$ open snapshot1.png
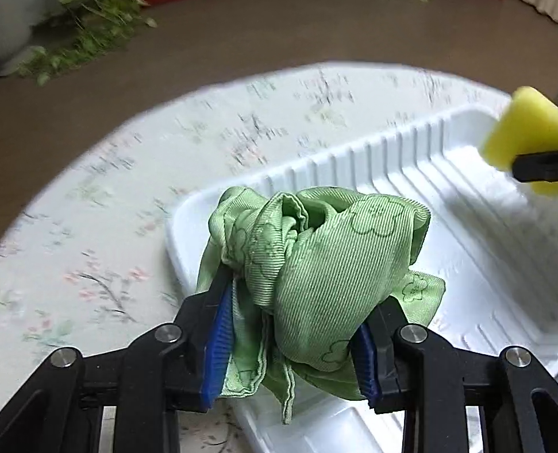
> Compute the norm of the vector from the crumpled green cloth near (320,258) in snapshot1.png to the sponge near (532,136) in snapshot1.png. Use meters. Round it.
0.19
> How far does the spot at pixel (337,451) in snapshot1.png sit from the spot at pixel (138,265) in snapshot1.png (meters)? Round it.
0.15
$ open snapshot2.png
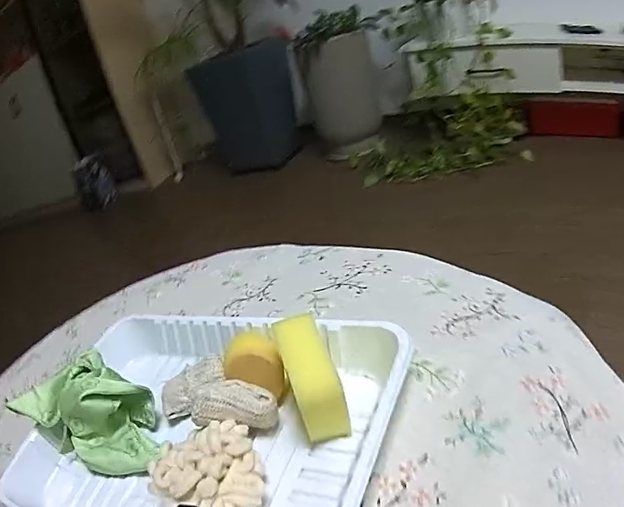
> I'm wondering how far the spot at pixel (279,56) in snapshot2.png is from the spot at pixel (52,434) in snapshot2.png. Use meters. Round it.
1.84
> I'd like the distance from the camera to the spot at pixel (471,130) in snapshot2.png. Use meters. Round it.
1.58
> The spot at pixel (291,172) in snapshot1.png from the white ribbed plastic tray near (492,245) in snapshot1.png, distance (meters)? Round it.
0.15
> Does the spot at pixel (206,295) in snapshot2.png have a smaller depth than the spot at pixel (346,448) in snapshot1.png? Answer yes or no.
No.
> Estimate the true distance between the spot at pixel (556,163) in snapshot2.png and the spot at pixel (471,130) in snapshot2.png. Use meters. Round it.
0.30
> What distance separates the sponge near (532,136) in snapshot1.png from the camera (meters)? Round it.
0.18
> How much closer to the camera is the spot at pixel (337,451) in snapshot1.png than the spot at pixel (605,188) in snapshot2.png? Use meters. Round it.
1.12
